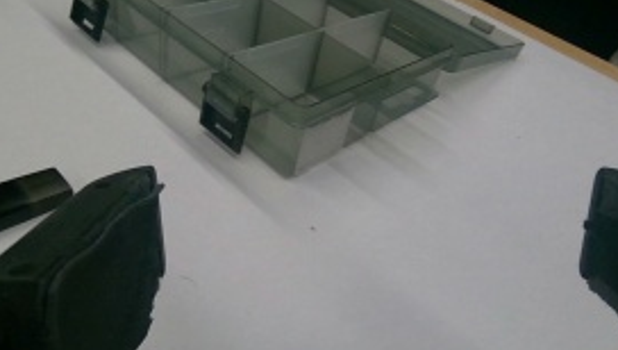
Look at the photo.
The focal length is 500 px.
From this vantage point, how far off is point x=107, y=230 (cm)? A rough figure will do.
around 7 centimetres
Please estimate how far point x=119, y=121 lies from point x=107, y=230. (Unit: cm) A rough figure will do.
around 18 centimetres
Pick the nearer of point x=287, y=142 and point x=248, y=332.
point x=248, y=332
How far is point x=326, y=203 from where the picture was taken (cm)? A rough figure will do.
around 22 centimetres
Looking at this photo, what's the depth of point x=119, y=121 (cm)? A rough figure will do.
around 24 centimetres
